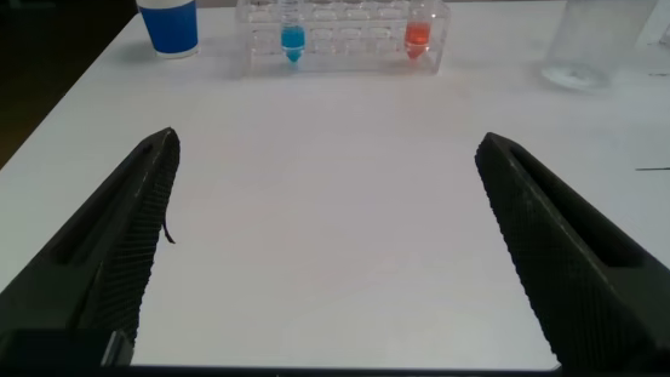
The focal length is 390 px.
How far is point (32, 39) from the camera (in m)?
2.482
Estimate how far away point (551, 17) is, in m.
0.588
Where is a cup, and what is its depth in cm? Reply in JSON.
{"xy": [175, 3], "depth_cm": 46.2}
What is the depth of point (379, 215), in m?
0.300
